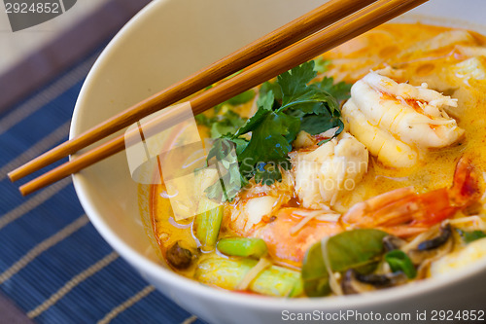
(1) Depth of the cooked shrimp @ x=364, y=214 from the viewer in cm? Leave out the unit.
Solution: 25.9
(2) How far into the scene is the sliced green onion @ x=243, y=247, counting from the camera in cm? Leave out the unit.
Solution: 26.8
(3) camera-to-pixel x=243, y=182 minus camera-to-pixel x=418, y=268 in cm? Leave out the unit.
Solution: 4.2
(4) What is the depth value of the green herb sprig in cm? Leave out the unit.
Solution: 28.6
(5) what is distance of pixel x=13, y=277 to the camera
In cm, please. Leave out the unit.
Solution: 31.0
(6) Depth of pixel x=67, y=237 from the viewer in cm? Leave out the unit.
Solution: 32.5
